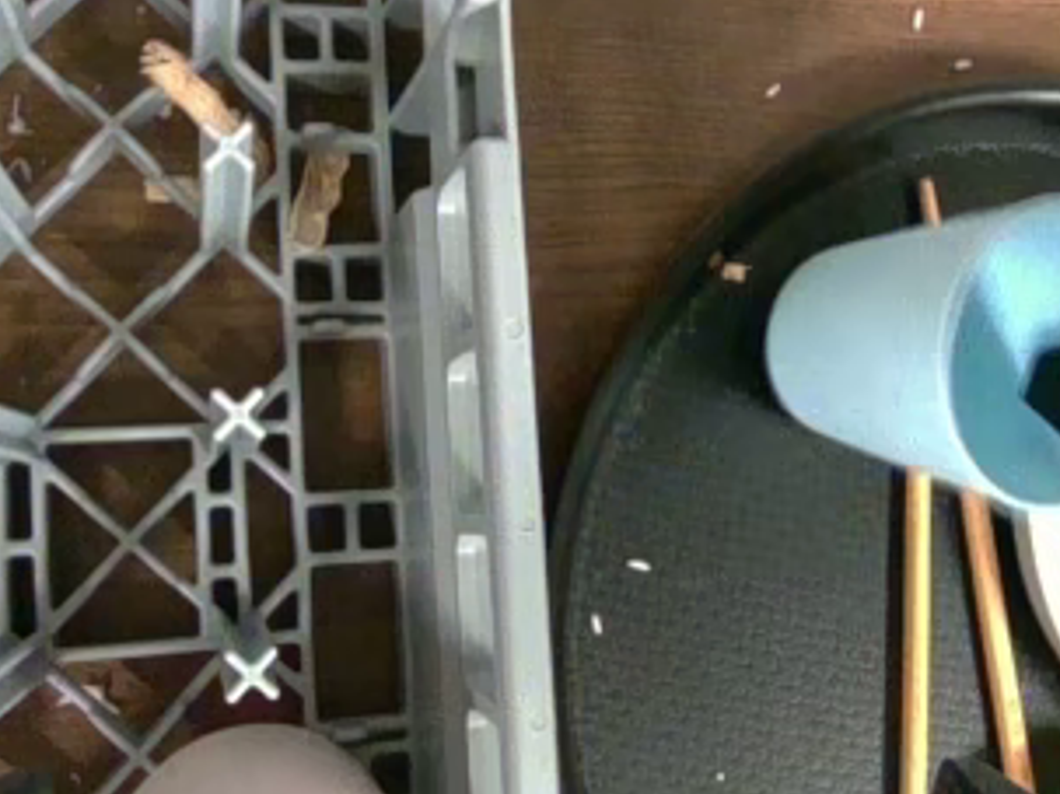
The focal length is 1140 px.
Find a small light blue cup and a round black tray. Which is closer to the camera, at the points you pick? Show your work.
Small light blue cup: at (925, 313), depth ≈ 27.4 cm
Round black tray: at (722, 515), depth ≈ 34.4 cm
Depths: 27.4 < 34.4
Closer to the camera: small light blue cup
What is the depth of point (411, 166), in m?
0.319
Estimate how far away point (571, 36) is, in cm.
34.7
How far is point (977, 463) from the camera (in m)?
0.273
